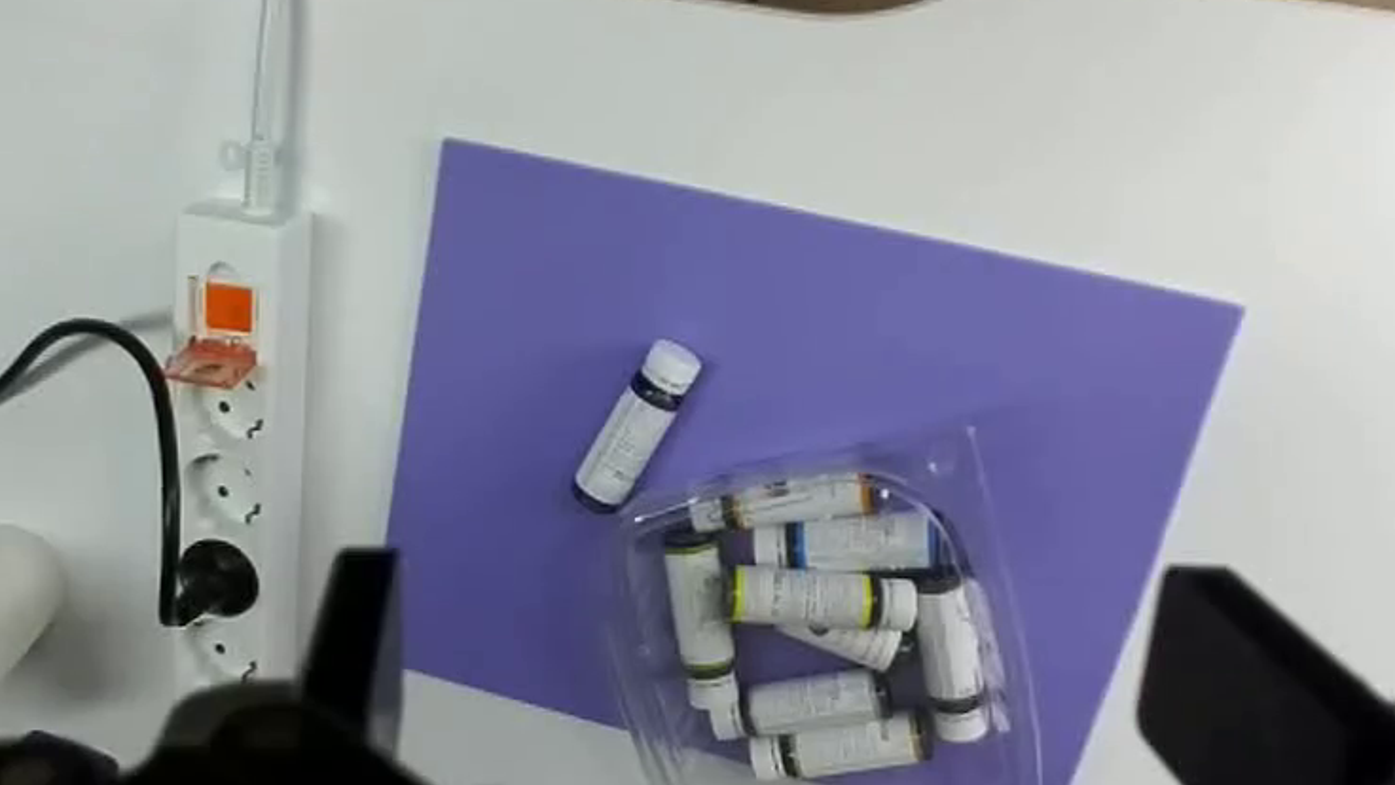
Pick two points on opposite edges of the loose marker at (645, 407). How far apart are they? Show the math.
Actual size ≈ 8.4 cm
Endpoints: (589, 507), (681, 346)
Size in pixels = √((681 - 589)² + (507 - 346)²) = 185 px
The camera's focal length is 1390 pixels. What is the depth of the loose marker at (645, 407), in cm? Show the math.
Depth = focal length × actual size / size in pixels = 1390 × 8.4 / 185 = 63.1 cm
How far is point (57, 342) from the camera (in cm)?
63.1
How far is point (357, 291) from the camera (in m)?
0.62
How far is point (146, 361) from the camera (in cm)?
63.7
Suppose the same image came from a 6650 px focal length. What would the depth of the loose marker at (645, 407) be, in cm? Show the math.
Depth = focal length × actual size / size in pixels = 6650 × 8.4 / 185 = 301.9 cm
